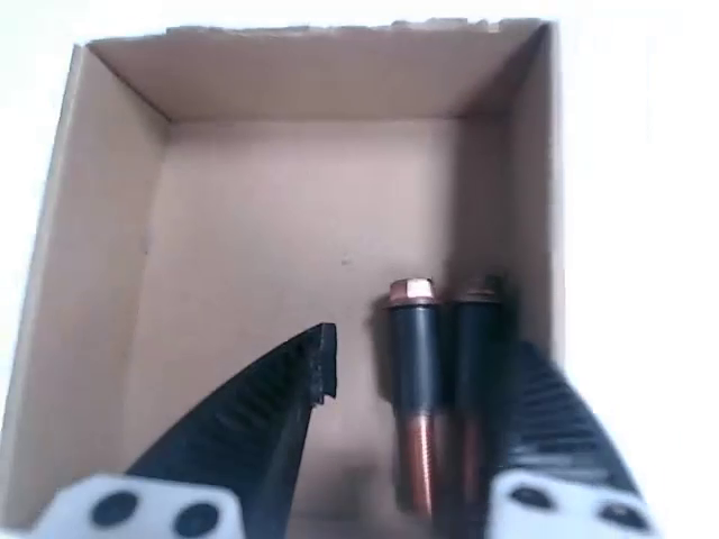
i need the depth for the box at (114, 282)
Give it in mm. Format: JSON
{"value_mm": 180}
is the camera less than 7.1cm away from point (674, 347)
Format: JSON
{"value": false}
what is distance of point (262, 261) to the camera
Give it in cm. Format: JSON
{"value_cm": 19.4}
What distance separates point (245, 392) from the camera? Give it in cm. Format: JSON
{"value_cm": 10.5}
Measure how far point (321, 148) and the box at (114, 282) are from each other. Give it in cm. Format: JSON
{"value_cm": 9.1}
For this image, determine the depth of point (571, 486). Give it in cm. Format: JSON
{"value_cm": 7.8}
